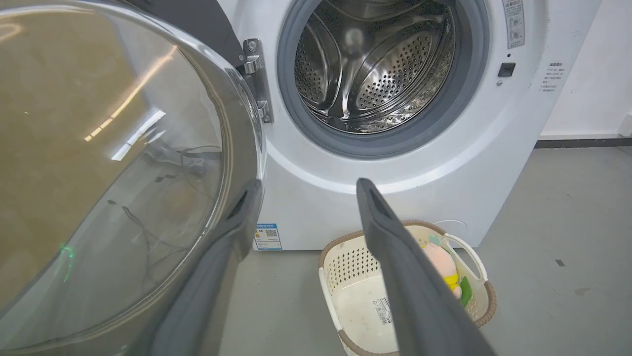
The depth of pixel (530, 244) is 66.2 centimeters.
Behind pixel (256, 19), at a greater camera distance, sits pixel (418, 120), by 11.4 centimeters.
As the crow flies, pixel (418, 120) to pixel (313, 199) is 27.4 centimeters.
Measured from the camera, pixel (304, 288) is 61.3 centimeters away.
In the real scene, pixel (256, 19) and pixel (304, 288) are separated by 58.8 centimeters, point to point.
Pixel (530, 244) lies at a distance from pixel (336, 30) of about 82.1 centimeters.
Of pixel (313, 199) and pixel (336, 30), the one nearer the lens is pixel (313, 199).
